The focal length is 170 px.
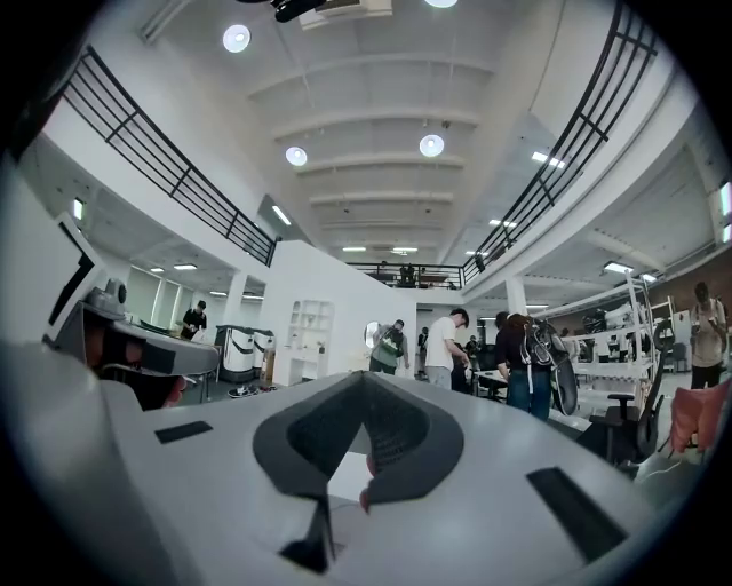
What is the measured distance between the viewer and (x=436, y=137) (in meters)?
2.55

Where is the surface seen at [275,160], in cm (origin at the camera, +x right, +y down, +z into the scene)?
(-257.9, -360.8, 387.1)

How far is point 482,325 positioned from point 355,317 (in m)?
4.43

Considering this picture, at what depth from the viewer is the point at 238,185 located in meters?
3.23

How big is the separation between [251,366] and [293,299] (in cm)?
169.6

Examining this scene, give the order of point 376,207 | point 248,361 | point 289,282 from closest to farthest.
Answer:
point 248,361 → point 289,282 → point 376,207

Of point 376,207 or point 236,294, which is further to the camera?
point 376,207

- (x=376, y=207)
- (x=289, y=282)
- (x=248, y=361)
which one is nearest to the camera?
(x=248, y=361)

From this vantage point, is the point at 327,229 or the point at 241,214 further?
the point at 327,229

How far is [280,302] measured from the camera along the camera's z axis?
3817 millimetres

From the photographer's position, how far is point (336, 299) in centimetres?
371.7

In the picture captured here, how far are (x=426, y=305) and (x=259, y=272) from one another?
459.4 centimetres

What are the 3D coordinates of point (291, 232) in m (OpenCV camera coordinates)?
(-2.945, -2.184, 6.244)

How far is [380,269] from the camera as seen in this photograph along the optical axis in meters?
5.79

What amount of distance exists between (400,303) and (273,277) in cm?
317.7

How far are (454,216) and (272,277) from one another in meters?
5.83

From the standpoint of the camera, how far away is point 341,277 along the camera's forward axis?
386.1 cm

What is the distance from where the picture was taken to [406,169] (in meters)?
4.46

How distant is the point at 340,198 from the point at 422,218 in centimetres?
310.2

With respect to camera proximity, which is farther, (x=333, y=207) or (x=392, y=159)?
(x=333, y=207)

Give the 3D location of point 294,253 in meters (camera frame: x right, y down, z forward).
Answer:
(-1.858, -0.913, 4.207)

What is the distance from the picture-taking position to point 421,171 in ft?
14.55

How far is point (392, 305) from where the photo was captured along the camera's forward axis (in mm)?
3612
